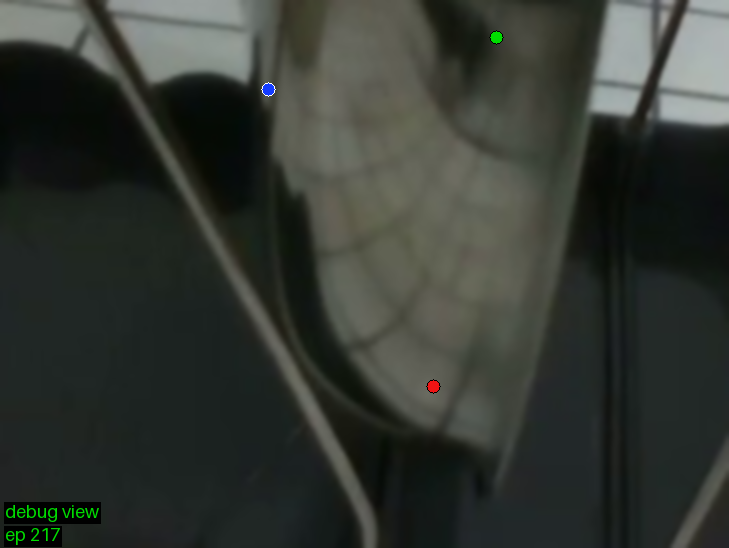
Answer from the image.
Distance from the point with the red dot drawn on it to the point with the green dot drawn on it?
~2 inches.
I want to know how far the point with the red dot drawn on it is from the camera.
~8 inches.
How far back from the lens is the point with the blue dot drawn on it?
~8 inches.
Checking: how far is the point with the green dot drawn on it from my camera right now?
~7 inches.
